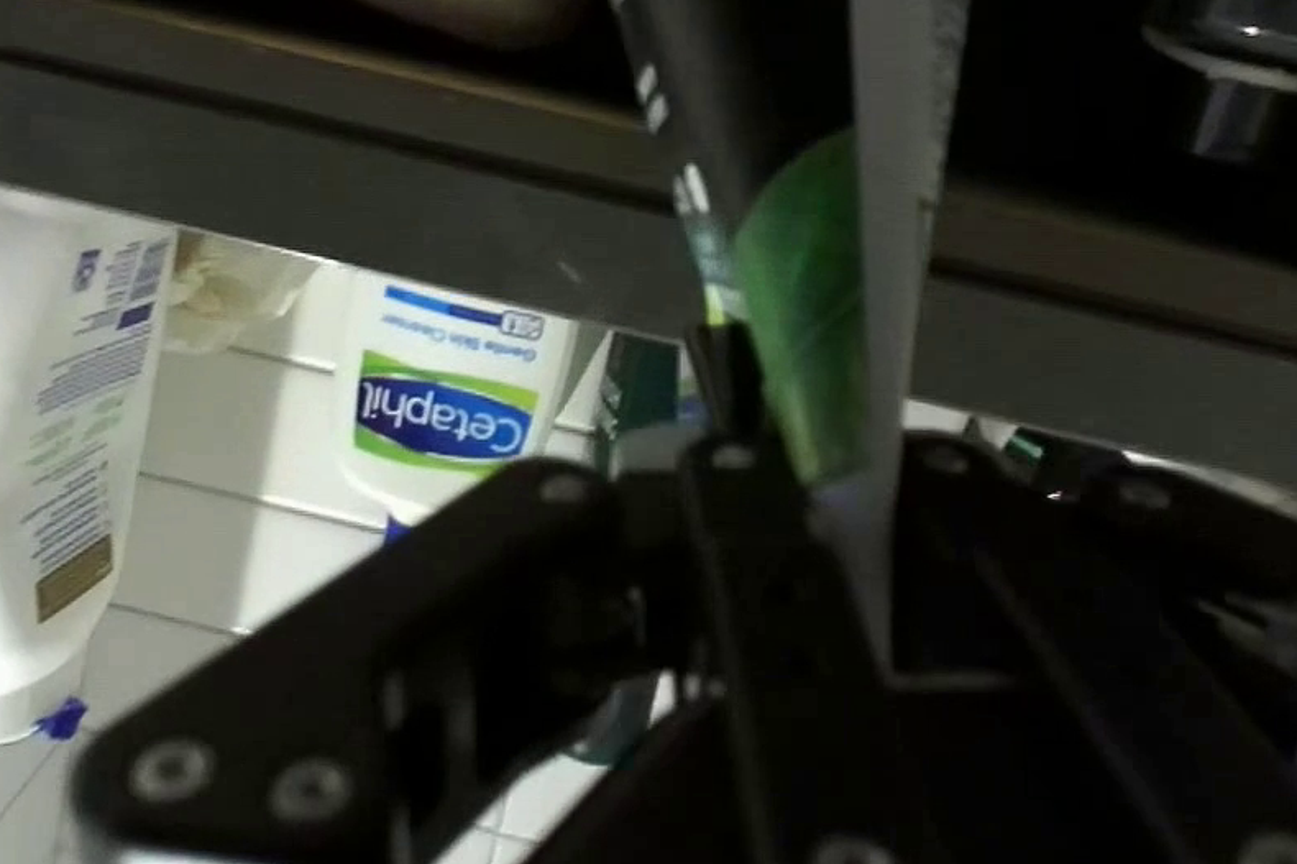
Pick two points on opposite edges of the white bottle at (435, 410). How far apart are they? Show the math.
Actual size ≈ 9.4 cm
Opposite edges: (337, 387), (545, 436)
Apparent size = sqrt((545 - 337)^2 + (436 - 387)^2) = 214 px
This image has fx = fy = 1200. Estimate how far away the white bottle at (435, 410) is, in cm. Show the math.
Depth = focal length * actual size / apparent size = 1200 * 9.4 / 214 = 52.7 cm
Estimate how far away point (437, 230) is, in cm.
34.2
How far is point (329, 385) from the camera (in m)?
0.58
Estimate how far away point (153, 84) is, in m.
0.34
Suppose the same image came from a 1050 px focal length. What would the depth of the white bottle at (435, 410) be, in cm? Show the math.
Depth = focal length * actual size / apparent size = 1050 * 9.4 / 214 = 46.1 cm
